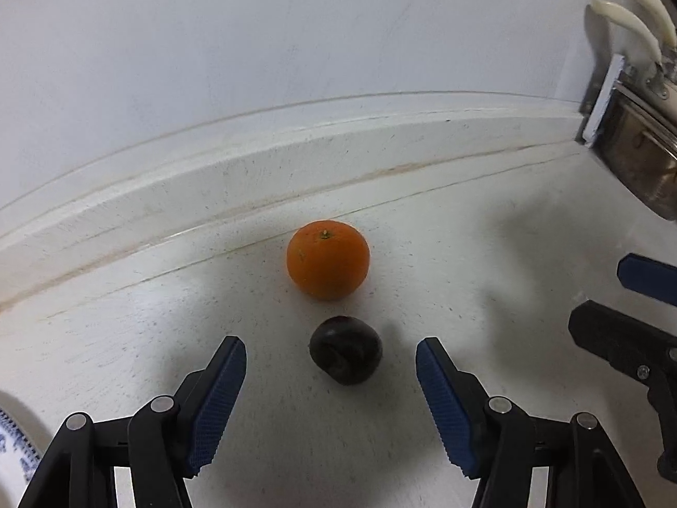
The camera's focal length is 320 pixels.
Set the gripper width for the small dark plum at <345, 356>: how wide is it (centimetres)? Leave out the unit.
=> 3.0
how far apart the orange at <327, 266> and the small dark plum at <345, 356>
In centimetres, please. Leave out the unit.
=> 4.4
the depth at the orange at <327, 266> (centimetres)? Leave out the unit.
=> 14.8
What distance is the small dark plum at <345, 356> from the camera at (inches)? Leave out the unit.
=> 4.8
